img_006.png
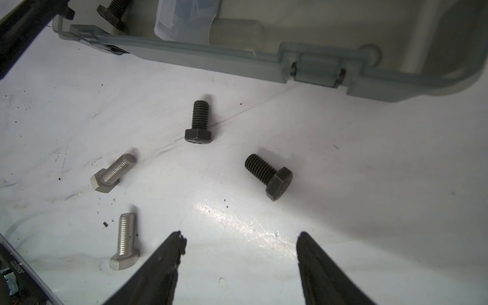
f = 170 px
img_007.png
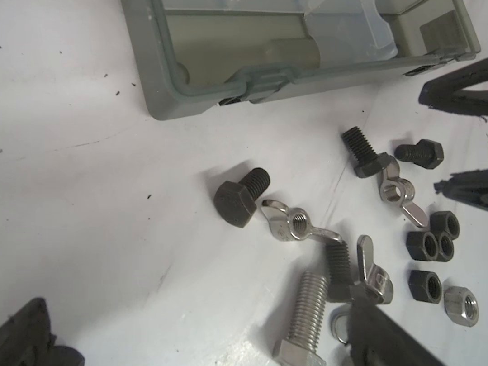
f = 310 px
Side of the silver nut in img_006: left.
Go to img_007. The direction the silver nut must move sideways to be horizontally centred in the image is left.
